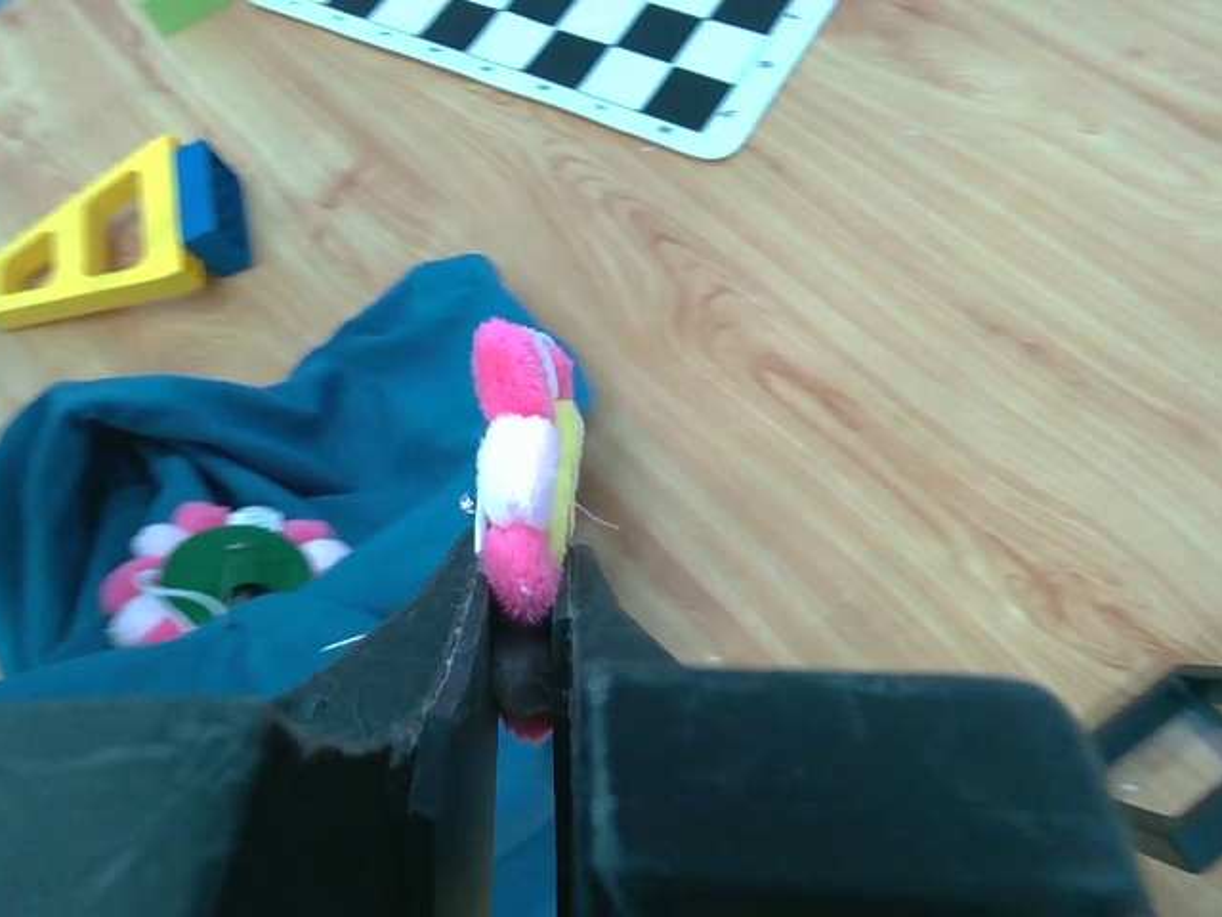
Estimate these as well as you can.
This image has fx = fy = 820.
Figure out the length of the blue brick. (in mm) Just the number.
71
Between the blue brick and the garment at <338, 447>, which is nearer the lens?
garment
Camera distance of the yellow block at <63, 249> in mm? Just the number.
413
